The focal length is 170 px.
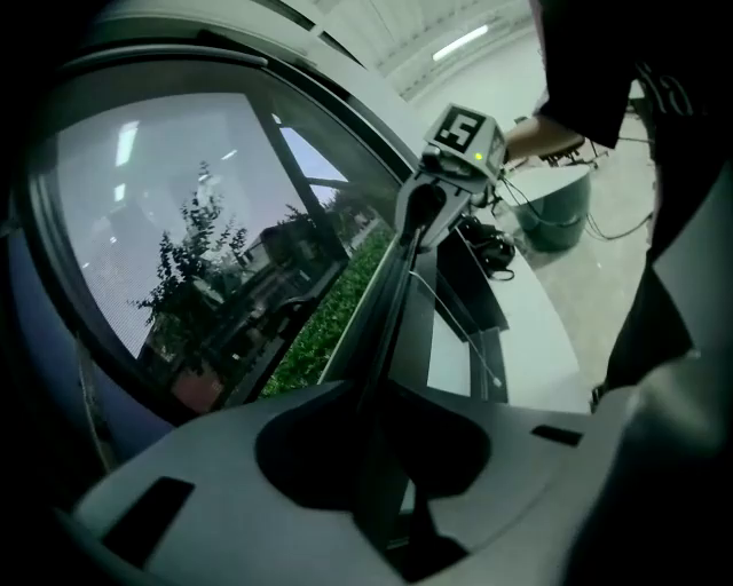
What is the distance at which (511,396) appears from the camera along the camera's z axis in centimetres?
51.1

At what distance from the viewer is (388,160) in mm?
430

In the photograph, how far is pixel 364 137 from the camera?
15.62 inches

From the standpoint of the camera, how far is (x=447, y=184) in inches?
7.50

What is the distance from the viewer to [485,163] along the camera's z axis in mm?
152

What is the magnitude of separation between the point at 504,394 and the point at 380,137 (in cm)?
97.9

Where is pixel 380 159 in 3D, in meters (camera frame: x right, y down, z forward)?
(0.031, -0.385, 0.423)

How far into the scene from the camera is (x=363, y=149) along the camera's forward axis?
1.324 feet

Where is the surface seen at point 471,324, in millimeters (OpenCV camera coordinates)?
(472, 146, 732)

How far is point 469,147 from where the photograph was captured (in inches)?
5.99

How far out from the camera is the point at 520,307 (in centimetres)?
72.9

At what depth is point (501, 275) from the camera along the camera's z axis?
0.918 metres

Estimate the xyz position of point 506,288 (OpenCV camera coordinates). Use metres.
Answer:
(0.789, -0.025, 0.846)
